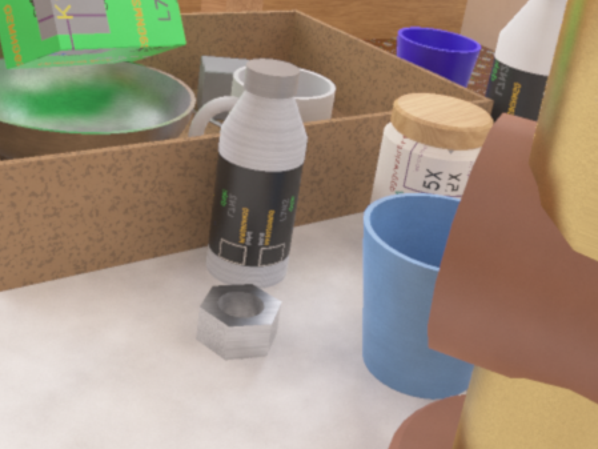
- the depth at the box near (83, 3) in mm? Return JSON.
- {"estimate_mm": 579}
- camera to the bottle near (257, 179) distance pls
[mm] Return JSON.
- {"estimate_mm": 472}
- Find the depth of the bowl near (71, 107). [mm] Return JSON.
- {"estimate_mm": 671}
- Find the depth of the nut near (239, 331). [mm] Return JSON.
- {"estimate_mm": 435}
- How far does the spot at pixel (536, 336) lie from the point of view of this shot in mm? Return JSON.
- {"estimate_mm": 269}
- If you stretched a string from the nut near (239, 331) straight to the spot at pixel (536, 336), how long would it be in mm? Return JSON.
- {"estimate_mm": 197}
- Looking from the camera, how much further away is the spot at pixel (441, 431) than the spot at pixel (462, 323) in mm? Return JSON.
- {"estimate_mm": 81}
